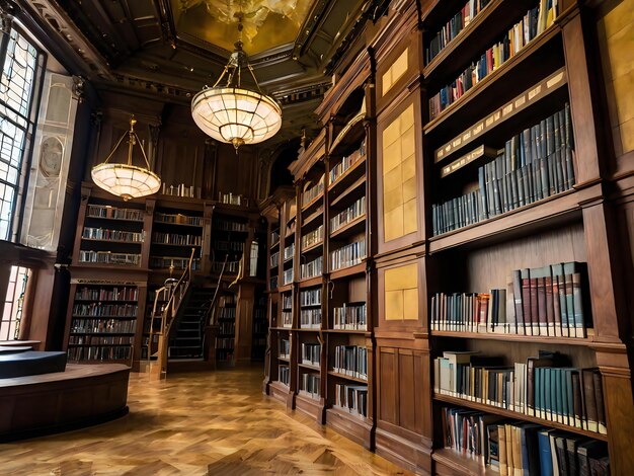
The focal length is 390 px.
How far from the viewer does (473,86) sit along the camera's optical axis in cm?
254

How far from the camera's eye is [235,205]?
398 inches

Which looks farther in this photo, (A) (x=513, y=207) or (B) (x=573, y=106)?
(A) (x=513, y=207)

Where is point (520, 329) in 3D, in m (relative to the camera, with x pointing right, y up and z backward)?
(1.05, -0.47, -2.04)

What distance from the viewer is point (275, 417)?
434 centimetres

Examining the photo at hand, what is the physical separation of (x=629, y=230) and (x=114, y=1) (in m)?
9.32

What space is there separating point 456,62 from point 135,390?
19.5ft

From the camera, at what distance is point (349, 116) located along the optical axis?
15.9ft

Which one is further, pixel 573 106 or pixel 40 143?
pixel 40 143

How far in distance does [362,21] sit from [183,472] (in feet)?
25.8

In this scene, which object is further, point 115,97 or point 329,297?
point 115,97

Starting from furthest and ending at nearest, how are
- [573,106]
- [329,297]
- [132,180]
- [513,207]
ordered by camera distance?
[132,180], [329,297], [513,207], [573,106]

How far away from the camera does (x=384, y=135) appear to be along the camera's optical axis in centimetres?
366

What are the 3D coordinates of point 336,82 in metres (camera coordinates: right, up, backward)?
(0.24, 1.92, -4.88)

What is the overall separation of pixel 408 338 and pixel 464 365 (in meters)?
0.51

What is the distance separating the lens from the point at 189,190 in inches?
397

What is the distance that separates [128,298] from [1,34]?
17.2 feet

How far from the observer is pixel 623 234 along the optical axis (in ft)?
5.33

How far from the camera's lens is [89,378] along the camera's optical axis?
3854 mm

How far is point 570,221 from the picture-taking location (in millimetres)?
2070

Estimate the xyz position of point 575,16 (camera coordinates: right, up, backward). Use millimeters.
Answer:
(1203, 1029, -1833)

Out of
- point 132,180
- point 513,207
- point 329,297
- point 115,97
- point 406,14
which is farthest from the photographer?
point 115,97

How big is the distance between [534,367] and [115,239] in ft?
29.2
